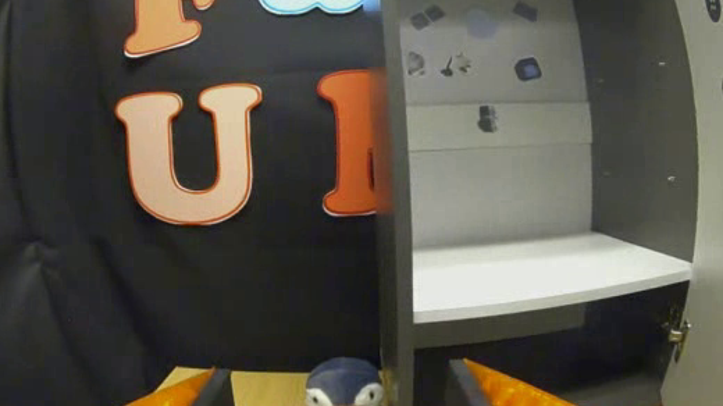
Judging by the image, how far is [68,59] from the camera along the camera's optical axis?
2.741 ft

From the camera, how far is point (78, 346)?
856 mm

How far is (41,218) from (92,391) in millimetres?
499

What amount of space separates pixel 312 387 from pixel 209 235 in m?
0.483

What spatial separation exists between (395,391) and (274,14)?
32.30 inches

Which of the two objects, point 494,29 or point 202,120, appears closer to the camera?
point 494,29

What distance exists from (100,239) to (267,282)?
417 mm

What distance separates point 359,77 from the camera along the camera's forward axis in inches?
32.33

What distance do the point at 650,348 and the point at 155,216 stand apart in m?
0.948

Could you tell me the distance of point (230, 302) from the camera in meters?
0.894

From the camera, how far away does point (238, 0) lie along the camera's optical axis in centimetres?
84.2

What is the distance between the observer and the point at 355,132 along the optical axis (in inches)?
32.89

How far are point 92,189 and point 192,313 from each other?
394mm

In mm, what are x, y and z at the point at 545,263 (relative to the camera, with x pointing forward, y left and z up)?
(537, -239, -91)

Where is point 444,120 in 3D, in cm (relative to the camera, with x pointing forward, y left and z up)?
(67.4, -13.1, 14.5)

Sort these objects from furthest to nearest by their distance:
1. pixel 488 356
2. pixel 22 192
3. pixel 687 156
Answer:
1. pixel 22 192
2. pixel 488 356
3. pixel 687 156

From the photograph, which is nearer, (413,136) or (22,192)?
(413,136)

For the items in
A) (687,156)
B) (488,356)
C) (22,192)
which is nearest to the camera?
(687,156)

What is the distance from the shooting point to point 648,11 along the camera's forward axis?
1.460 feet

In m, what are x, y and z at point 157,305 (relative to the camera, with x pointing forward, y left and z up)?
(0.897, 0.449, -0.268)

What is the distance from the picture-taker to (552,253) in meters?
0.578

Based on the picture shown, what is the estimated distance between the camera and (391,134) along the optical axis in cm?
38.3

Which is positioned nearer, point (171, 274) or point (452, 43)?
point (452, 43)
